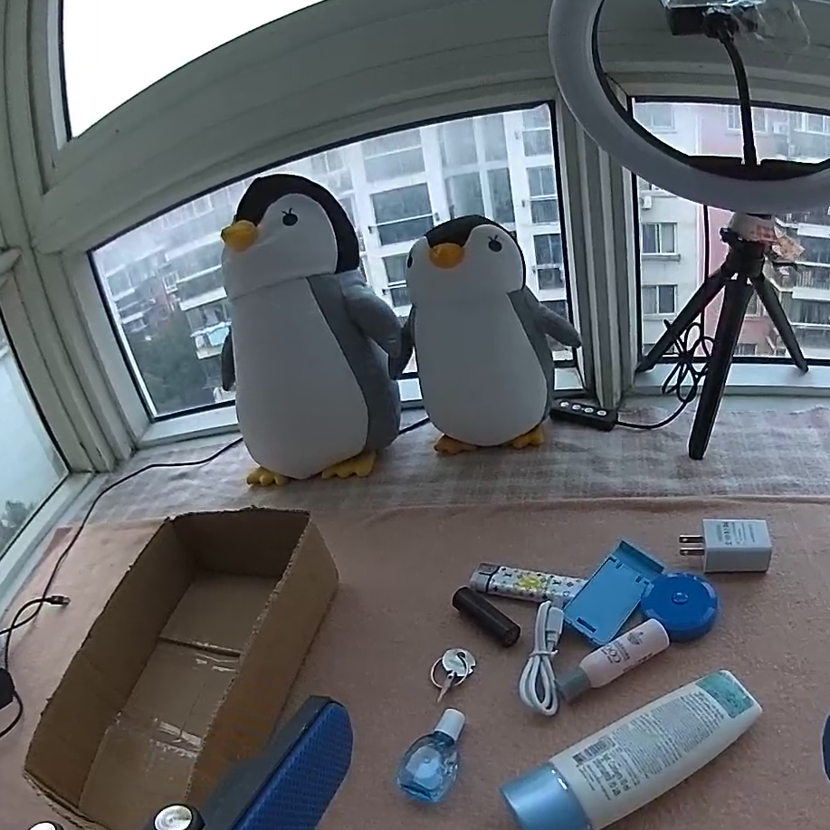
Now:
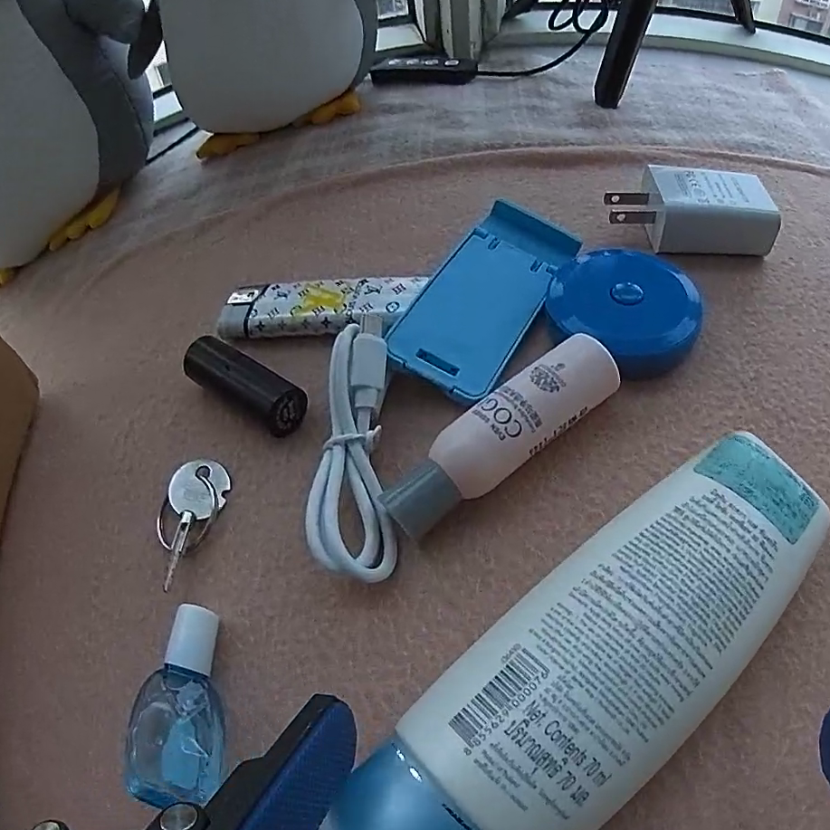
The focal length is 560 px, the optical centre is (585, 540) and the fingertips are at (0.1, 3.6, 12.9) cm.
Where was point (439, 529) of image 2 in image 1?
[578, 698]
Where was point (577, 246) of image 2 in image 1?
[661, 568]
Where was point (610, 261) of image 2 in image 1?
[675, 579]
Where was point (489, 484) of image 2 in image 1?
[603, 682]
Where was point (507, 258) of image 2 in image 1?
[625, 574]
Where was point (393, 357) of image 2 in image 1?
[565, 619]
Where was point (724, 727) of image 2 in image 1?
[694, 796]
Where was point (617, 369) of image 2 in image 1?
[668, 637]
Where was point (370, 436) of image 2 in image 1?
[552, 654]
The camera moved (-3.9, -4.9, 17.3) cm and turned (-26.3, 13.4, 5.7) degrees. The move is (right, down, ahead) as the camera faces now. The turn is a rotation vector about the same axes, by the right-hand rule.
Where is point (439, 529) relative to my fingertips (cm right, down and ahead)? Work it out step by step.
Same point in image 1: (578, 698)
Lens distortion: too large to triangulate
Depth ≈ 14.5 cm
Right of the camera = (x − centre x) × depth ÷ focal length = (439 − 585) × 14.5 ÷ 560 = -3.8 cm
Down from the camera = (y − centre y) × depth ÷ focal length = (529 − 540) × 14.5 ÷ 560 = -0.3 cm
From the fingertips = (right, down, depth) − fingertips = (-3.8, -0.3, 14.5) − (0.1, 3.6, 12.9) = (-3.9, -3.9, 1.6) cm
If I closed now, would that point be between the fingertips? no
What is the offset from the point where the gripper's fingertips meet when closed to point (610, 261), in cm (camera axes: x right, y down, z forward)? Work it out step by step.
Same point in image 1: (675, 579)
Lens distortion: large, but it has little effect on this depth
Without the rotation = (675, 579) rotated by (26.3, -13.4, -5.7) degrees = (533, 307)
Shift in x = 533 − 610 = -77 px
Pixels from centre = 533 − 585 = -52 px
Depth = (focal length × move right − pixels from centre × move ahead) ÷ shift = (560 × (-3.9) − (-52) × 17.3) ÷ (-77) = (-2184 − (-899.6)) ÷ (-77) = -1284.4 ÷ (-77) = 16.7 cm
Right of the camera ≈ 0.8 cm
Down from the camera ≈ -9.2 cm
From the fingertips = (right, down, depth) − fingertips = (0.8, -9.2, 16.7) − (0.1, 3.6, 12.9) = (0.7, -12.8, 3.8) cm
If I closed now, would that point be between the fingertips? no
